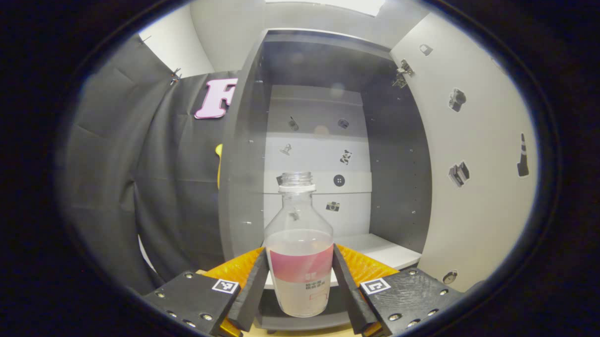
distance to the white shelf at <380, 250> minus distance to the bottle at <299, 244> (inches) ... 8.5
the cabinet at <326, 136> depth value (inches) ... 21.4
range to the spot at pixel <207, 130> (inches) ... 28.0
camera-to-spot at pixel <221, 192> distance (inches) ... 7.1
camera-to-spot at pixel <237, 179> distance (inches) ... 8.6
